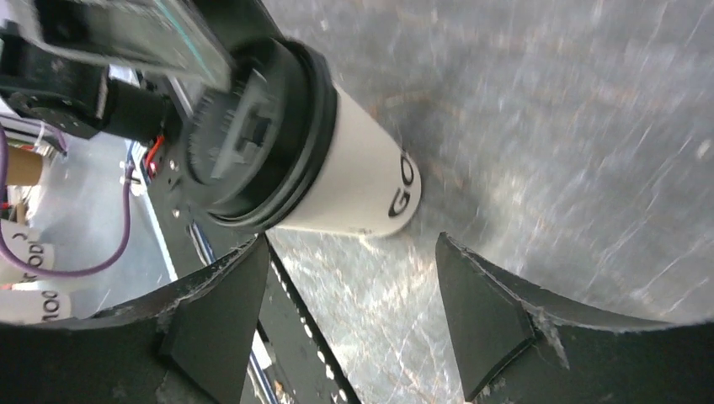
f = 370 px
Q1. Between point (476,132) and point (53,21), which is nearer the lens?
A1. point (53,21)

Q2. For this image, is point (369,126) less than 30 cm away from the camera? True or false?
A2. True.

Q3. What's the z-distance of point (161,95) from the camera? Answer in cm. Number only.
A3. 43.5

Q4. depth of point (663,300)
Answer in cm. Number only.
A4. 15.7

